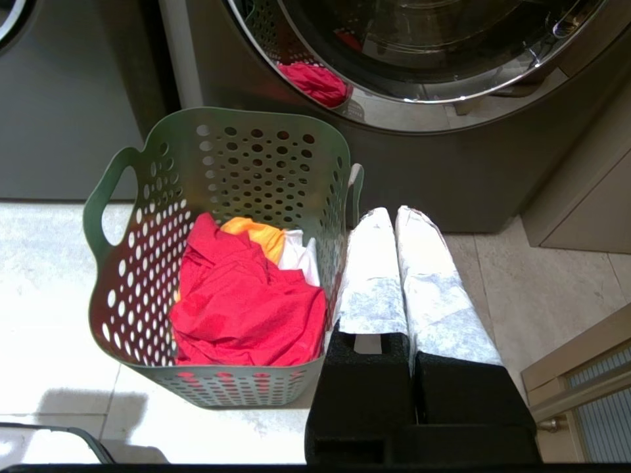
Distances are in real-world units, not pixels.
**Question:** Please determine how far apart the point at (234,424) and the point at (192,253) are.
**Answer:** 28.1 centimetres

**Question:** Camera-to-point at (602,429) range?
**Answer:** 54.1 centimetres

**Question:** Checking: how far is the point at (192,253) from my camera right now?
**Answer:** 72.6 centimetres

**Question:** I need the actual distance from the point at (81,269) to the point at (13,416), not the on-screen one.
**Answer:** 25.0 centimetres

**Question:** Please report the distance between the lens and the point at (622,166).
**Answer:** 68.7 centimetres

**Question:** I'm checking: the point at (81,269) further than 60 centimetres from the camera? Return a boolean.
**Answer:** true

